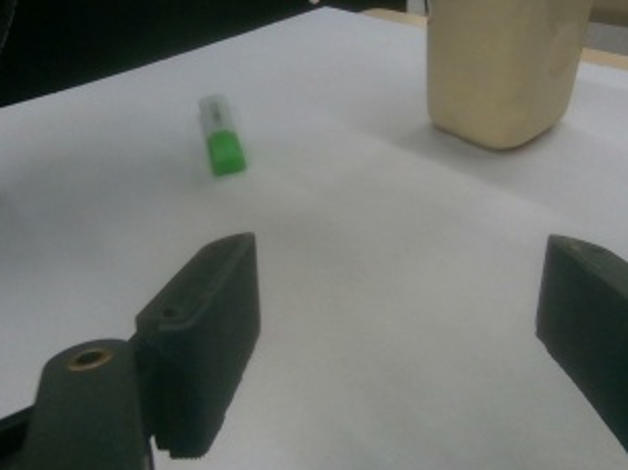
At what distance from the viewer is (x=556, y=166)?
282mm

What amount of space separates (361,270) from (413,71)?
0.27 metres

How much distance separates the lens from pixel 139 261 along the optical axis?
0.872 ft

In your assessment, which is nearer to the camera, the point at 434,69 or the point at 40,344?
the point at 40,344

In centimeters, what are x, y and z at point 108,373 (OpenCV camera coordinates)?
(-2.8, 1.9, 6.5)

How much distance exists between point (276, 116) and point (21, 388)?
0.26m

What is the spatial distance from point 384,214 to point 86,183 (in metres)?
0.22

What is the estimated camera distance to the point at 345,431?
172mm

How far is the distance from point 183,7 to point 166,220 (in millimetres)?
441

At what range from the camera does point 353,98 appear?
0.40m

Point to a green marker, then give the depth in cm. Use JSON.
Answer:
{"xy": [220, 135], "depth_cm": 34.3}

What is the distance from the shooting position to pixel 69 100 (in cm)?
47.1

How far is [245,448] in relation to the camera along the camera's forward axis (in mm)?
173

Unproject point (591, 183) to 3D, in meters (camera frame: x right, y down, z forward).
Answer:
(0.173, -0.032, 0.263)

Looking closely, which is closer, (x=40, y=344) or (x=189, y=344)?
(x=189, y=344)

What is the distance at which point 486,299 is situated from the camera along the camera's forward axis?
0.21 m

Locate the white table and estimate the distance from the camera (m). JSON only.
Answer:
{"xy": [386, 220], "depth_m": 0.264}

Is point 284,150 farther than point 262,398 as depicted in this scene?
Yes

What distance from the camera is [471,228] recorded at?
0.25m
